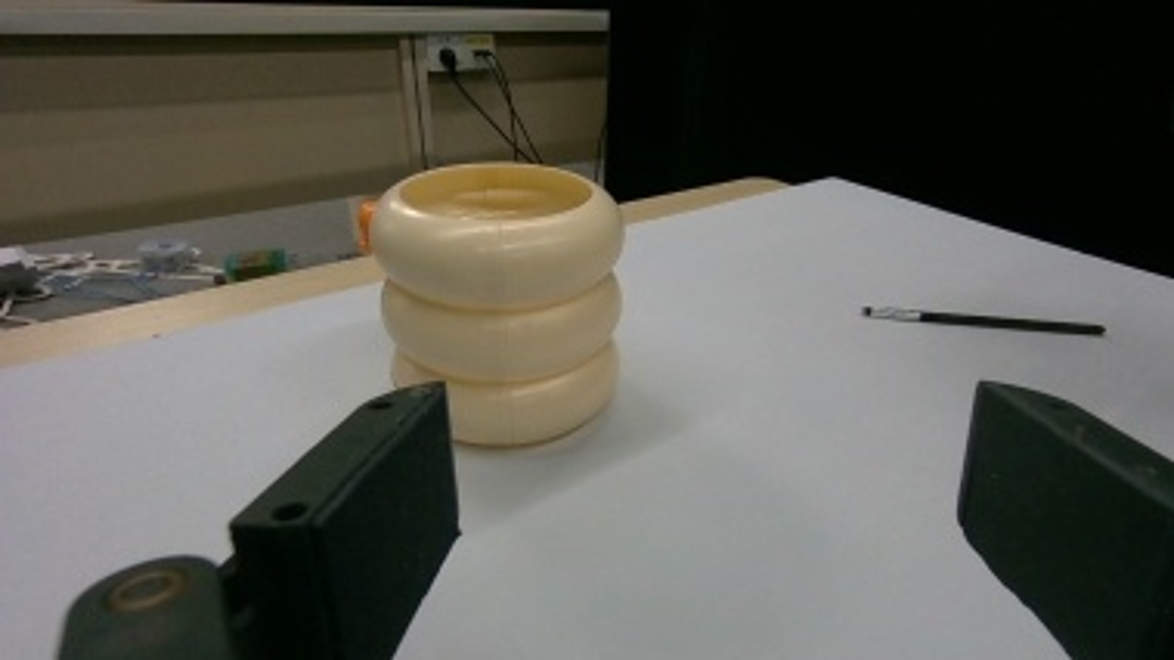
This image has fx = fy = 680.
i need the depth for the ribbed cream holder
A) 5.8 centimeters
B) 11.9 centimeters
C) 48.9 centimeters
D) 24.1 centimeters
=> D
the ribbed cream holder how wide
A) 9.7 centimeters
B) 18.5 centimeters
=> A
